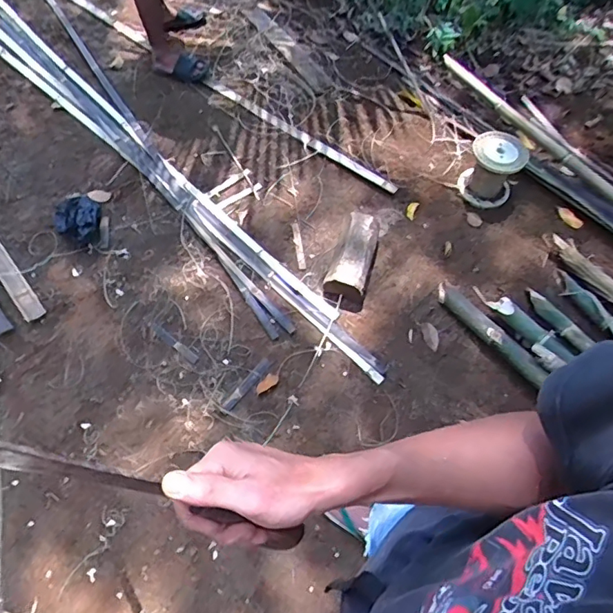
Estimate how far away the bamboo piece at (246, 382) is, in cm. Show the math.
Endpoints: (268, 361), (223, 409)
Real span ≈ 20.7 cm
Apparent span = √((268 - 223)² + (409 - 361)²) = 66 px
Focal length ≈ 510 px
Depth = focal length × real span / apparent span = 510 × 20.7 / 66 = 160.0 cm
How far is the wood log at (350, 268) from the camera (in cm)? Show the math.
Endpoints: (365, 214), (339, 309)
Real span ≈ 33.7 cm
Apparent span = √((365 - 339)² + (309 - 214)²) = 98 px
Depth = focal length × real span / apparent span = 510 × 33.7 / 98 = 175.4 cm
